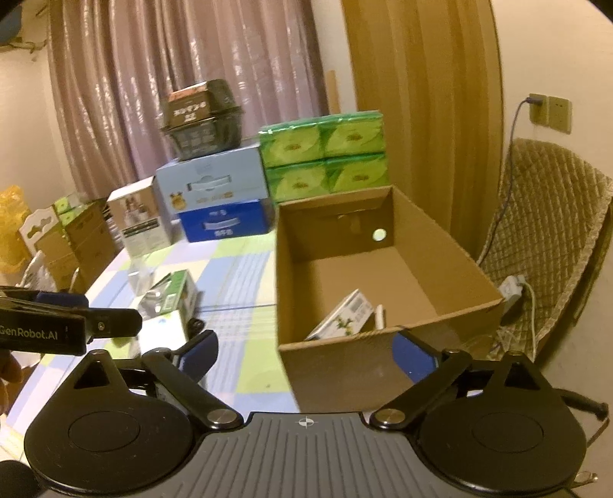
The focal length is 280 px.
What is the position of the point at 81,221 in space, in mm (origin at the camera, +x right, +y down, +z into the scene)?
(-1111, -218, 1090)

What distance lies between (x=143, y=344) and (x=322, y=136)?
499mm

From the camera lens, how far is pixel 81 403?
0.05m

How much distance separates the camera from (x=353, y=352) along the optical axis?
0.738 ft

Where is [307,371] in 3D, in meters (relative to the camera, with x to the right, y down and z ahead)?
(0.002, 0.090, 0.234)

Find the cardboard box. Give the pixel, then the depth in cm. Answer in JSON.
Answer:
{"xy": [452, 245], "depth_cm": 30.8}

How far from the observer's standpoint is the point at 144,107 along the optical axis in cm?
131.9

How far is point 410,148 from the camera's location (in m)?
0.75

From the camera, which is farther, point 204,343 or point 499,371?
point 204,343

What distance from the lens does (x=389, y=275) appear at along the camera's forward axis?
0.49m

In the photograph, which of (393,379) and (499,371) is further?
(393,379)

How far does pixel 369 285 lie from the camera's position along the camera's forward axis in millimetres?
473

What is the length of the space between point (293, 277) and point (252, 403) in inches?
9.99

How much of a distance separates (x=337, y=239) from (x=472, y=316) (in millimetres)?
343

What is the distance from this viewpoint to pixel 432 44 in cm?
57.3

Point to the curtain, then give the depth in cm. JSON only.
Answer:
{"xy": [143, 83], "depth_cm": 123.3}

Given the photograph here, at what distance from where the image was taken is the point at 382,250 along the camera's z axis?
1.806 feet

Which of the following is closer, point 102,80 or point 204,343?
point 204,343

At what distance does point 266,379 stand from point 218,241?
44.6 centimetres
